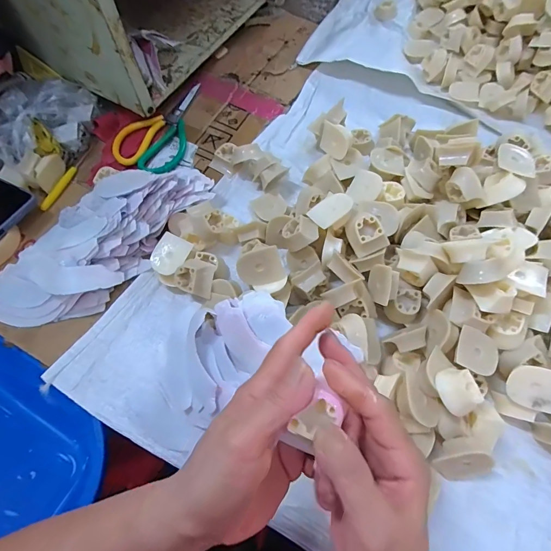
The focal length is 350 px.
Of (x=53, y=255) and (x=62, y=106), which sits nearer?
(x=53, y=255)

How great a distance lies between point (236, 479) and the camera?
0.185 metres

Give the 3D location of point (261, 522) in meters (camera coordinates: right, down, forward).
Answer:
(-0.009, 0.155, 0.219)

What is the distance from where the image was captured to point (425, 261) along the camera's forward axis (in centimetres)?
37.3

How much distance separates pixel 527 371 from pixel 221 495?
1.032ft

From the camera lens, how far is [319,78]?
23.63 inches

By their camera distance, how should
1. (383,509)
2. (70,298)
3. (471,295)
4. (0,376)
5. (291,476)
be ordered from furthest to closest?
(0,376), (70,298), (471,295), (291,476), (383,509)

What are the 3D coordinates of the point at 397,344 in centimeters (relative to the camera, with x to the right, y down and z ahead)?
(13.0, 7.4, 37.1)

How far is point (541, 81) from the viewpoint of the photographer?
21.32 inches

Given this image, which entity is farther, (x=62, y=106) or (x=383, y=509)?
(x=62, y=106)

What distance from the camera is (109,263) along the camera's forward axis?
1.410ft

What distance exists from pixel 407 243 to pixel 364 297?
85 millimetres

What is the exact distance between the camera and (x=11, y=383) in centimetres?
59.1

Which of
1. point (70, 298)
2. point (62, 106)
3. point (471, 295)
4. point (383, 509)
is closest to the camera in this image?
point (383, 509)

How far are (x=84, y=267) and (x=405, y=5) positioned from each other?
2.452 ft

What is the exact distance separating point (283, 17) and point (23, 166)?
52.9 cm

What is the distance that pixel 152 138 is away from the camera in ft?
1.778

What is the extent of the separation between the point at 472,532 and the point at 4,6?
2.798ft

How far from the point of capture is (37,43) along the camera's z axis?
529mm

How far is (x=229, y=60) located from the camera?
613mm

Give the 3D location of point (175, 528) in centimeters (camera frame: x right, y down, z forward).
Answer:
(-5.4, 13.7, 18.8)

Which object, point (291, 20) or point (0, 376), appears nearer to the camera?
point (0, 376)

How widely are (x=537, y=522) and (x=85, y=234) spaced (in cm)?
56.3
